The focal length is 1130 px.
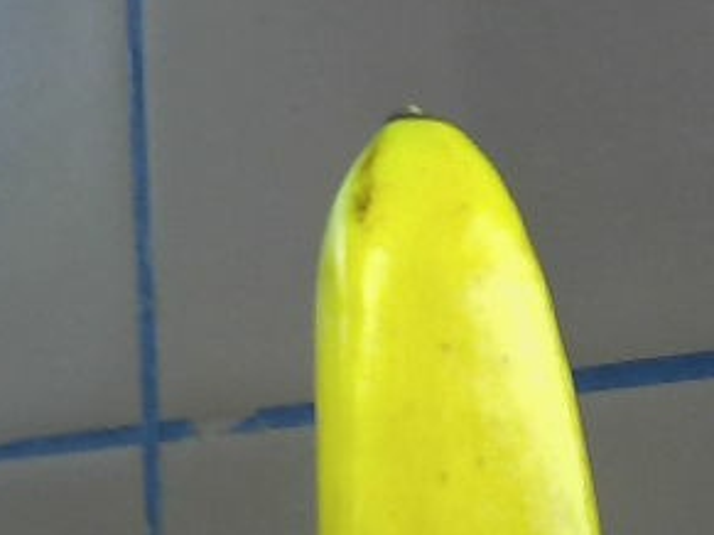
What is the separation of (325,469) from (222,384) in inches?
15.33

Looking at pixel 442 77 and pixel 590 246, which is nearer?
pixel 590 246

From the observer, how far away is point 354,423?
0.125 meters

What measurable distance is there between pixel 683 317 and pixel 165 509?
9.73 inches

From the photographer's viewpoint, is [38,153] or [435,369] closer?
[435,369]

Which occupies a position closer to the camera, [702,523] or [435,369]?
[435,369]

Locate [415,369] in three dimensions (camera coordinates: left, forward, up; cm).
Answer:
(-0.6, 12.4, -1.1)

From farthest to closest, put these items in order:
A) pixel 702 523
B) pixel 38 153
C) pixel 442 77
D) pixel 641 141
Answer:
pixel 38 153 > pixel 442 77 > pixel 641 141 > pixel 702 523

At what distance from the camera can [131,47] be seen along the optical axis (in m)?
0.577

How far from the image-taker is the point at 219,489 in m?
0.501

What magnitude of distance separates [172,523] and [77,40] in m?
0.256

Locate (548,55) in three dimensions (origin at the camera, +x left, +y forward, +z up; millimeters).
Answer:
(-77, 464, 85)

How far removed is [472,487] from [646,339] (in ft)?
1.043

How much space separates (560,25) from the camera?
0.464 metres

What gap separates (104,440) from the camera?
1.766ft

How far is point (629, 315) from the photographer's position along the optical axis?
426 mm

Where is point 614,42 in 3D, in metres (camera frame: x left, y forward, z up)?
(-0.101, 0.451, 0.088)

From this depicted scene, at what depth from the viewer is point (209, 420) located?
51.1 cm

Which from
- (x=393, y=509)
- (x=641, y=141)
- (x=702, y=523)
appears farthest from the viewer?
(x=641, y=141)

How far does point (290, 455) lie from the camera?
0.487m

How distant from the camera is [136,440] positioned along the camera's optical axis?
0.529 m

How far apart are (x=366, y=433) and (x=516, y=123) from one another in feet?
1.166

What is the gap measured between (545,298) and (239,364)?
38.3 cm
